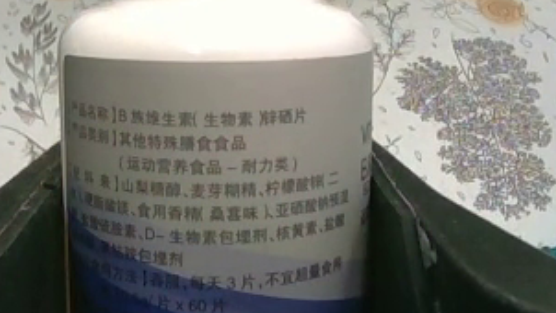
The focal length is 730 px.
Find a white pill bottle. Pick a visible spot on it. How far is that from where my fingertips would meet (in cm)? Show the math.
Where the fingertips would meet: pixel (220, 151), depth ≈ 14.9 cm
White pill bottle: pixel (220, 85), depth ≈ 9.5 cm
Ahead = object depth − fingertip depth = 9.5 − 14.9 = -5.4 cm
Right of the fingertips ≈ 0.0 cm
Down from the fingertips ≈ -1.5 cm
Total distance = √(ahead² + right² + down²) = √((-5.4)² + 0.0² + (-1.5)²) = 5.6 cm
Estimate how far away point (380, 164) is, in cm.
12.4
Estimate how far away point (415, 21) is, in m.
0.49
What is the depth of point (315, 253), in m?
0.10
